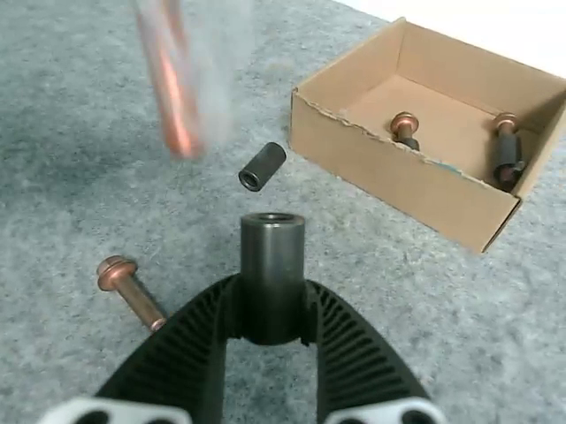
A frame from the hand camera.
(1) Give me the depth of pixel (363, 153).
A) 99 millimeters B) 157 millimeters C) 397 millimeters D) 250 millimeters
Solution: D
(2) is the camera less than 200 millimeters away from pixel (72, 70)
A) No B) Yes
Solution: A
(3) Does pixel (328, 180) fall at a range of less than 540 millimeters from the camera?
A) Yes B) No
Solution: A
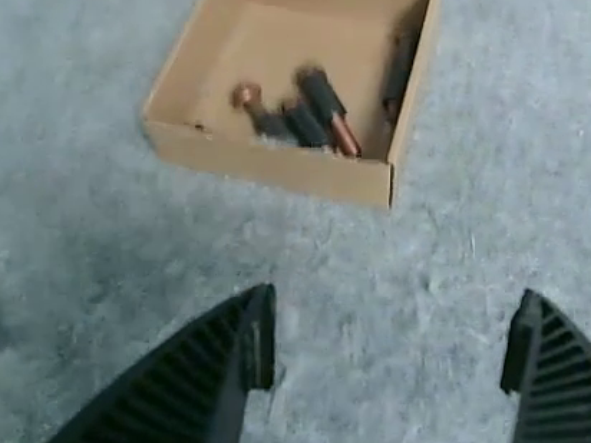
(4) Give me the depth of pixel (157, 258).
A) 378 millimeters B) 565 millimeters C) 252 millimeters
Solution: A
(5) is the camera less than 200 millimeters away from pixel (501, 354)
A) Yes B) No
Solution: B
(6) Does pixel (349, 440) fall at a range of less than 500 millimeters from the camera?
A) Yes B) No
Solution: A
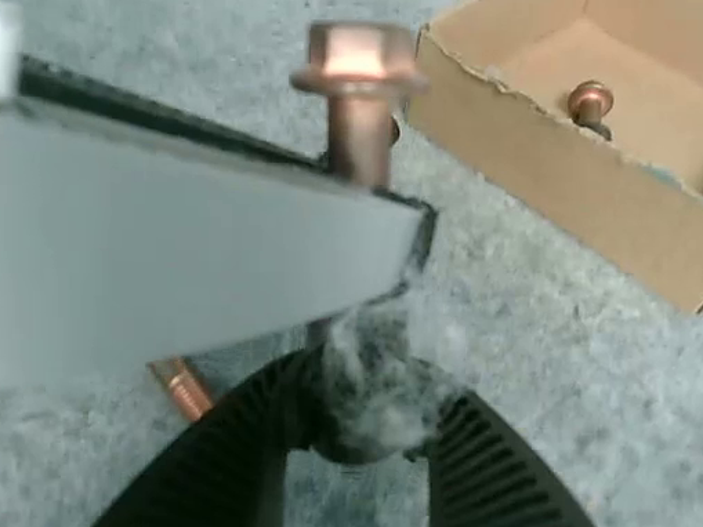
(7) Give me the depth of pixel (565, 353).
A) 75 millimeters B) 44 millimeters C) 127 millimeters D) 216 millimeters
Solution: D
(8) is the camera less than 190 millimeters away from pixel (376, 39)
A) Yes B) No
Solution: A
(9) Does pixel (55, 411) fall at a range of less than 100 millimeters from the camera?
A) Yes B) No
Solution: B
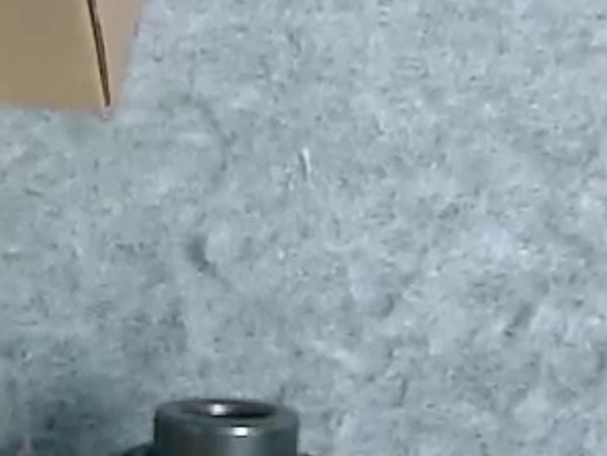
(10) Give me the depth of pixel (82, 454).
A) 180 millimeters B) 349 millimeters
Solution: A
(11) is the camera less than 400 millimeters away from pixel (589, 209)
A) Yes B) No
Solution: A
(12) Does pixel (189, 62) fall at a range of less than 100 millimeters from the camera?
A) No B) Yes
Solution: A
